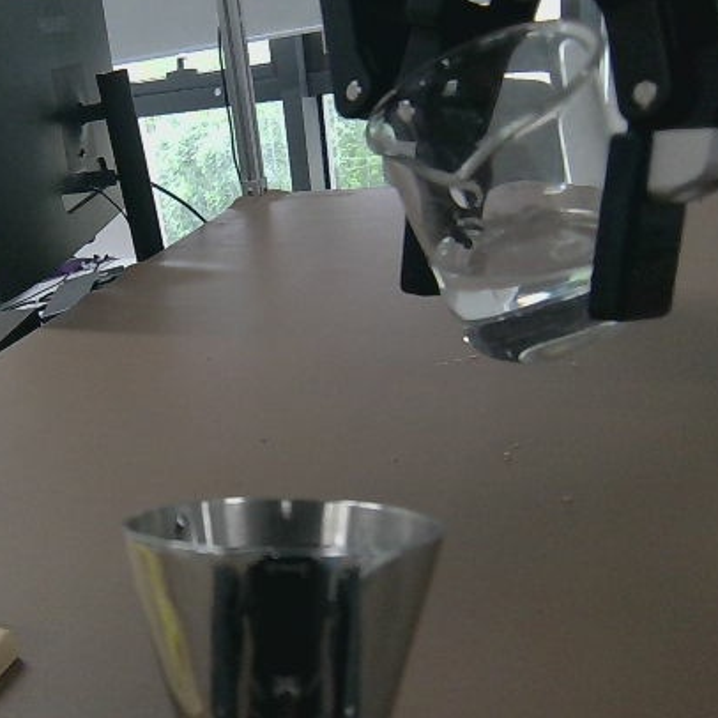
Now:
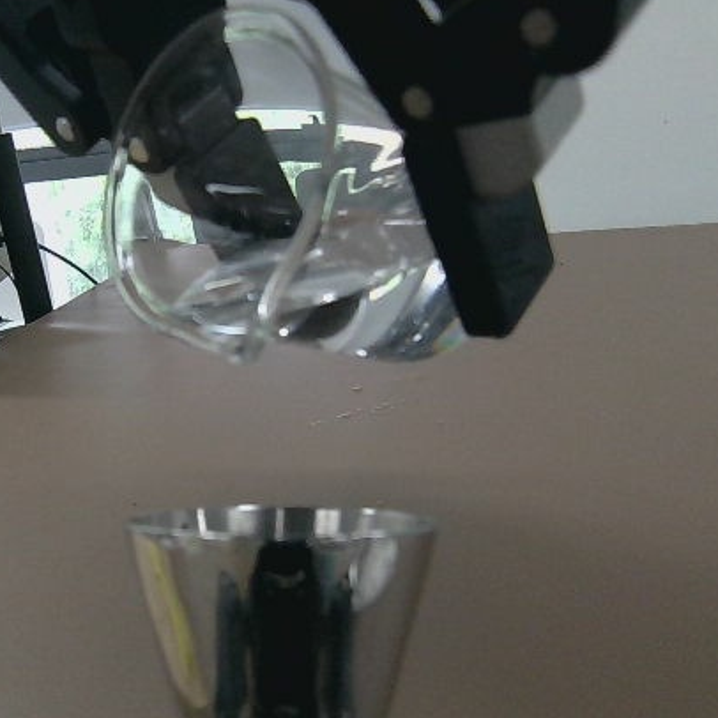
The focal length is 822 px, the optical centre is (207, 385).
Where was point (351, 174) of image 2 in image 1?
moved
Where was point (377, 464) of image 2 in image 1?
[511, 407]
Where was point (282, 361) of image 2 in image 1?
[401, 305]
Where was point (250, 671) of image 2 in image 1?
moved
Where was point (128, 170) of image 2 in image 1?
moved
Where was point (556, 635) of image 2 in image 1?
[711, 584]
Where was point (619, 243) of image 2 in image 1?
out of view
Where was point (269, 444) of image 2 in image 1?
[396, 385]
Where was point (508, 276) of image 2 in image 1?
moved
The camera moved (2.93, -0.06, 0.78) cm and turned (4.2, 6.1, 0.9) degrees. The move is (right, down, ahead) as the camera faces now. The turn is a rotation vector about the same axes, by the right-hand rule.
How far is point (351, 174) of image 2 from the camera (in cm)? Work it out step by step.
In image 1: it moved, so can't triangulate
Depth: about 16.6 cm
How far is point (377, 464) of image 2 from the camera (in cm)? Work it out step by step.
In image 1: (511, 407)
Lens distortion: small
Corrected for the turn = (511, 407) rotated by (-4.2, -6.1, -0.9) degrees = (417, 462)
Parallax in x = 417 - 377 = 40 px
Pixels from centre = 417 - 207 = 210 px
Depth = (focal length * move right - pixels from centre * move ahead) / parallax = (822 * 2.93 - 210 * 0.78) / 40 = (2408.46 - 163.8) / 40 = 2244.66 / 40 = 56.1 cm
